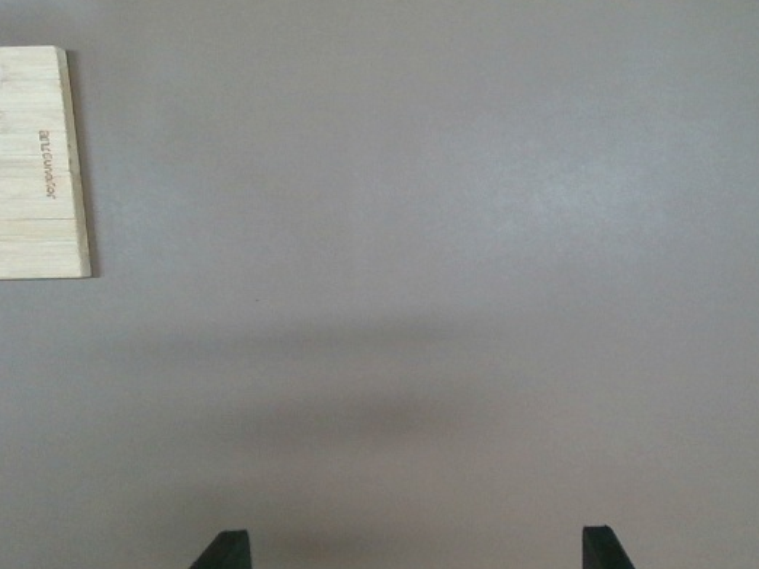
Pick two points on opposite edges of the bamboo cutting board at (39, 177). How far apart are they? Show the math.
Real span ~ 23.7 cm
Opposite edges: (39, 47), (39, 277)
Apparent span = 277 - 47 = 230 px
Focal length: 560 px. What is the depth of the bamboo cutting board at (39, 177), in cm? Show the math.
Depth = focal length * real span / apparent span = 560 * 23.7 / 230 = 57.7 cm
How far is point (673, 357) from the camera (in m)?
0.613
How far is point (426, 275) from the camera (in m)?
0.608
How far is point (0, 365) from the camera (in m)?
0.639
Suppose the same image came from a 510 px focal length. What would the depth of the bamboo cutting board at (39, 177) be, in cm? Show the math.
Depth = focal length * real span / apparent span = 510 * 23.7 / 230 = 52.6 cm
